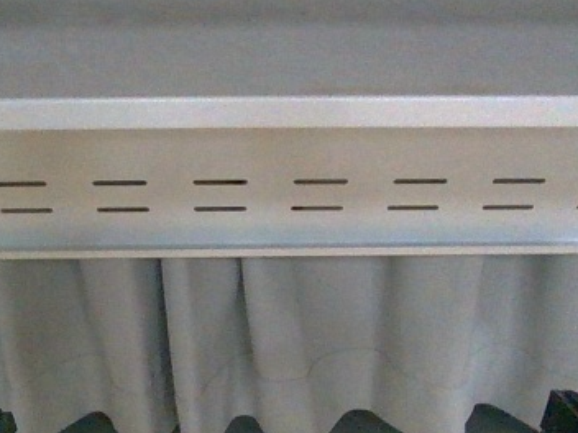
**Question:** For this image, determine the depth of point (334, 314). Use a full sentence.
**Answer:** In this image, the depth of point (334, 314) is roughly 75.1 cm.

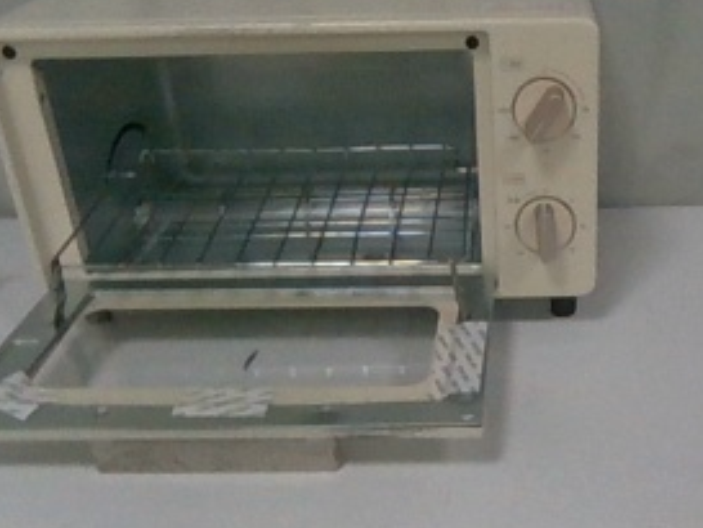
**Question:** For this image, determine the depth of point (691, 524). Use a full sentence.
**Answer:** In this image, the depth of point (691, 524) is roughly 47.4 cm.

